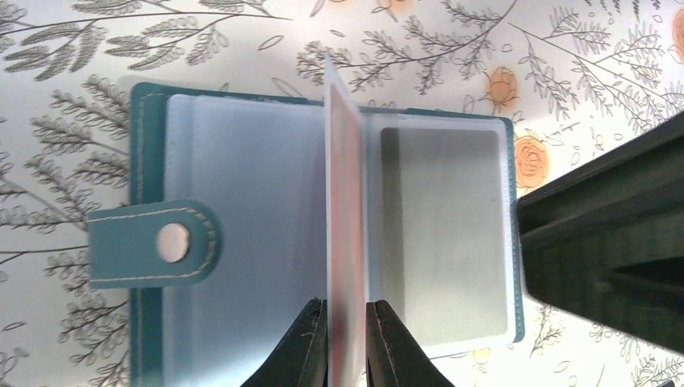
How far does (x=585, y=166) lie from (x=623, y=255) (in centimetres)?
2.8

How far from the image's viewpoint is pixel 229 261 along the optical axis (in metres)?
0.121

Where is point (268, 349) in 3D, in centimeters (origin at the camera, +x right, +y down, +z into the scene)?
(-2.7, 5.6, 12.4)

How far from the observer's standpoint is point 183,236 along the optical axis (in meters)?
0.086

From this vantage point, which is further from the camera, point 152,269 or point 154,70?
point 154,70

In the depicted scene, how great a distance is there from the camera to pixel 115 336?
0.359ft

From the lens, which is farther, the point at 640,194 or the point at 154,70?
the point at 154,70

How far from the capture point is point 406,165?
0.135 m

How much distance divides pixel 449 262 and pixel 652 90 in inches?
7.51

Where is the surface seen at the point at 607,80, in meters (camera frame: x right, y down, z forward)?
(0.153, -0.065, 0.200)

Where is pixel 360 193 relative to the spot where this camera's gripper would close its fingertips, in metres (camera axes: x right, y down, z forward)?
(0.004, -0.034, 0.033)

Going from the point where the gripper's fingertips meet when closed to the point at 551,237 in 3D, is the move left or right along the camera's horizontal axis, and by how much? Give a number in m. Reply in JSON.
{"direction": "right", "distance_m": 0.041}

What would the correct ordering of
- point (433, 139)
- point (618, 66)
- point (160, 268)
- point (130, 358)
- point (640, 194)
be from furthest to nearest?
point (618, 66), point (433, 139), point (130, 358), point (160, 268), point (640, 194)

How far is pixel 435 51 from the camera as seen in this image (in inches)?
6.23

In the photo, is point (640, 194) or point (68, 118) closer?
point (640, 194)

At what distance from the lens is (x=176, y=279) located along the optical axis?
88 millimetres

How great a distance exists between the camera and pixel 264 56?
131mm

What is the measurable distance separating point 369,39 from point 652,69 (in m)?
0.195

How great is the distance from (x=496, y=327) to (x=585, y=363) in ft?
0.264

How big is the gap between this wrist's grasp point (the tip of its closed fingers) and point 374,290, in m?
0.036

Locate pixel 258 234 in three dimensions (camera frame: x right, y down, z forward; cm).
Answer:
(-3.0, 1.5, 12.4)

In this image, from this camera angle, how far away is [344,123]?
11.7 centimetres

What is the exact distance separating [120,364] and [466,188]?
13.8cm

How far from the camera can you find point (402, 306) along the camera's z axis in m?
0.133

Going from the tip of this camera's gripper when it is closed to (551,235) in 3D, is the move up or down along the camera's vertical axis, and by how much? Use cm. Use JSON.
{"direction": "up", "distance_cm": 2.6}

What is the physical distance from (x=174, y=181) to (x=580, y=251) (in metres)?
0.115

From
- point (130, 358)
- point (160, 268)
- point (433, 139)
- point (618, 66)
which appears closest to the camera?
point (160, 268)
